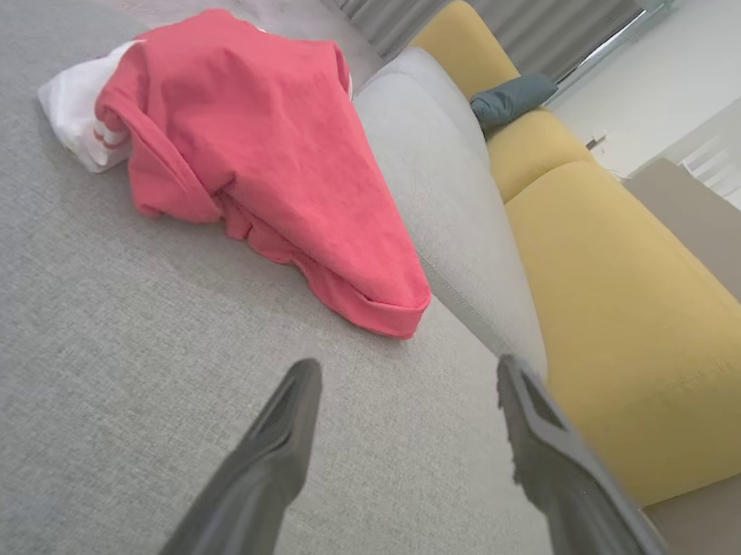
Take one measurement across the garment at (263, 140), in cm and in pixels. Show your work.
Actual size: about 17.7 cm
Edges: (119, 66), (397, 210)
Size in the image = sqrt((397 - 119)^2 + (210 - 66)^2) = 313 px
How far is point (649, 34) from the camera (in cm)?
271.6
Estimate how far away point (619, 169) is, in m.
1.89
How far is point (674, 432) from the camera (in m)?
0.74
